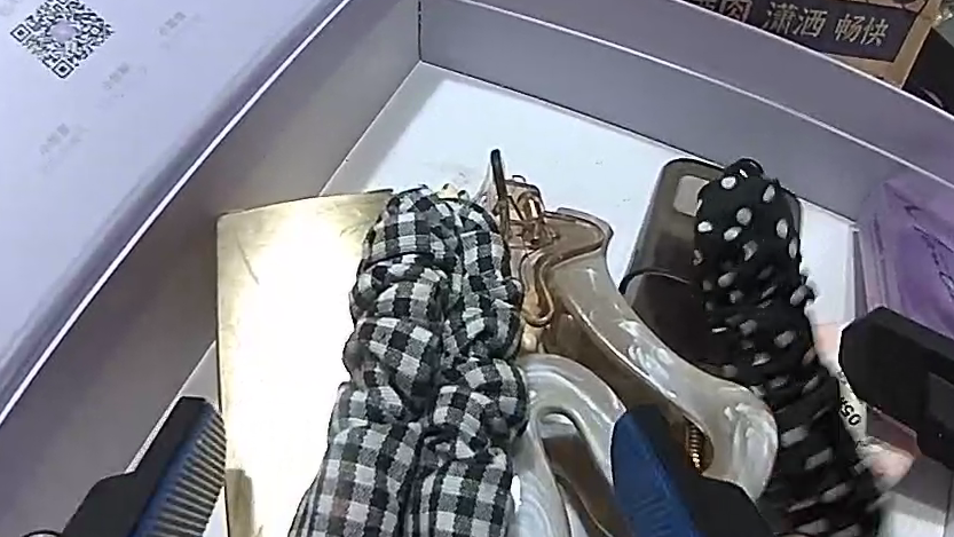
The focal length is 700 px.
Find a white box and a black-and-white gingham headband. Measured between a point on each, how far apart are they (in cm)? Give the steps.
White box: pixel (720, 72), depth ≈ 19.5 cm
Black-and-white gingham headband: pixel (416, 426), depth ≈ 11.3 cm
Gap across the image ≈ 12.2 cm
Depth gap = 19.5 − 11.3 = 8.2 cm
Distance = √(gap across the image² + depth gap²) = √(12.2² + 8.2²) = 14.7 cm
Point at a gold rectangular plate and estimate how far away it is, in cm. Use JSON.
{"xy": [290, 369], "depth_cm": 14.0}
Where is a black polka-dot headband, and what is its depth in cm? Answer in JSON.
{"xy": [782, 346], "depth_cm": 12.8}
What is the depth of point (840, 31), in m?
0.21
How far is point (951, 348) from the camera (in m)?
0.09
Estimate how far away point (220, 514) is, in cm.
15.6
